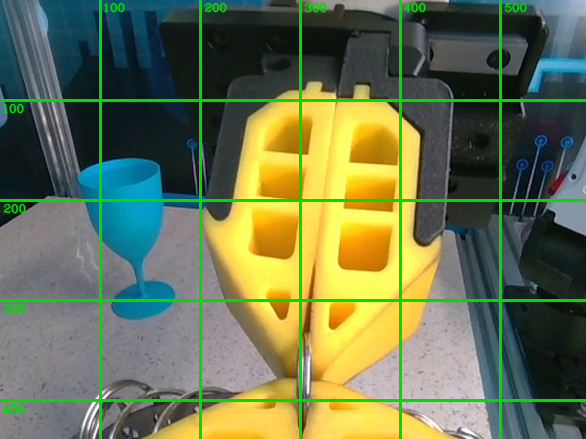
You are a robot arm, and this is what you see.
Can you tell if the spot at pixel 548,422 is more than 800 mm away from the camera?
no

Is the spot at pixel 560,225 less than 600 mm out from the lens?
yes

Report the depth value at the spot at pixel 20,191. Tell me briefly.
790 mm, roughly.

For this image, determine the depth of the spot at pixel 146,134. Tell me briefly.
About 821 mm.

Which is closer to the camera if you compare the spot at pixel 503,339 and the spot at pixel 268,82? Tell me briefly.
Should be the spot at pixel 268,82.

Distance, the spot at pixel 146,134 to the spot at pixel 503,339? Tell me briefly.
They're about 644 mm apart.

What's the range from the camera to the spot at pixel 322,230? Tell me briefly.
Maybe 97 mm.

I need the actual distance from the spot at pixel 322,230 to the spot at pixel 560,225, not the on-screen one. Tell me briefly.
About 390 mm apart.

